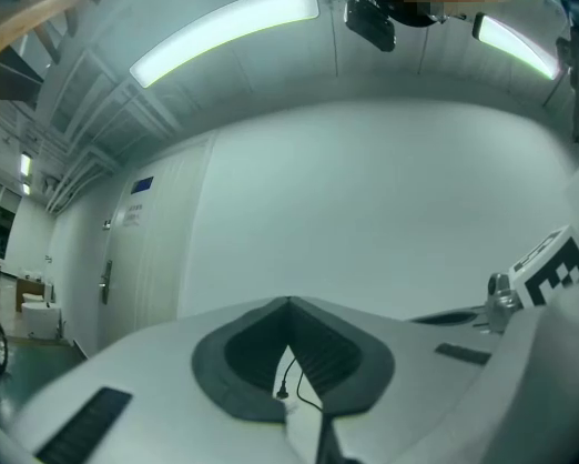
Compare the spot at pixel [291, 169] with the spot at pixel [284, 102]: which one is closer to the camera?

the spot at pixel [291, 169]

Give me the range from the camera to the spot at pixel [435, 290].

48.9 cm

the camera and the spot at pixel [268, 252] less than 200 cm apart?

yes

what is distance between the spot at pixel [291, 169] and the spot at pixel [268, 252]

38.5 cm

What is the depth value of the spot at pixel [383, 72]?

81.3 cm

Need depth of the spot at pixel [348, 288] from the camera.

56.1 cm

